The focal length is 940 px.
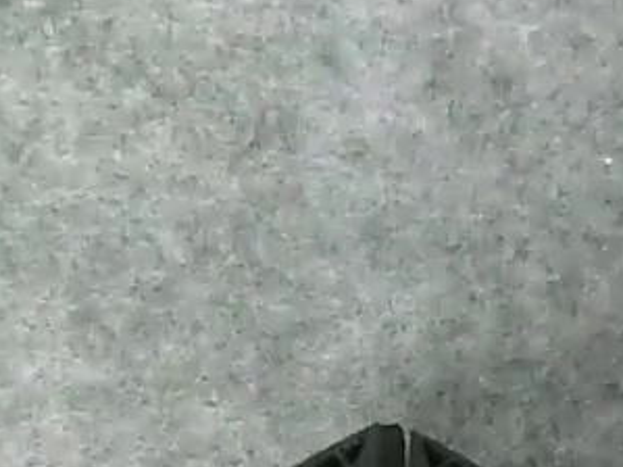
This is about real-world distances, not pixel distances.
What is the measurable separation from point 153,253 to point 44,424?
0.030 meters

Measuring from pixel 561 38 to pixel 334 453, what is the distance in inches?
2.82

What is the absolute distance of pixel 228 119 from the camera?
0.492 feet

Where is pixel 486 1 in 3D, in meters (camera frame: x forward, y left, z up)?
(0.146, -0.027, 0.036)

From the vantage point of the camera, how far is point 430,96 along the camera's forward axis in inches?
5.69

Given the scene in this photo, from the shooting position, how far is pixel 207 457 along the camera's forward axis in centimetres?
14.1

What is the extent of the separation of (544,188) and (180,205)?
55 mm

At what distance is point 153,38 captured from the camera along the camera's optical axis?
15.5cm

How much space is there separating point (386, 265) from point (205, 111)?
0.037 meters

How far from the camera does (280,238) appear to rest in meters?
0.145

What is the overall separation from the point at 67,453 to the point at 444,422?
56 millimetres

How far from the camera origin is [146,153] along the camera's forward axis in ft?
0.497

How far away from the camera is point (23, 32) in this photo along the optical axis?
0.159m

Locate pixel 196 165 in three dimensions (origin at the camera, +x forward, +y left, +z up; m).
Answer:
(0.150, 0.017, 0.010)

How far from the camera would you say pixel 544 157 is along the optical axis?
0.140 m

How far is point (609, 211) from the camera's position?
136 mm

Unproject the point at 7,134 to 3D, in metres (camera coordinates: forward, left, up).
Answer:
(0.156, 0.046, 0.015)

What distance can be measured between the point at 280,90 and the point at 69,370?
5.3 centimetres
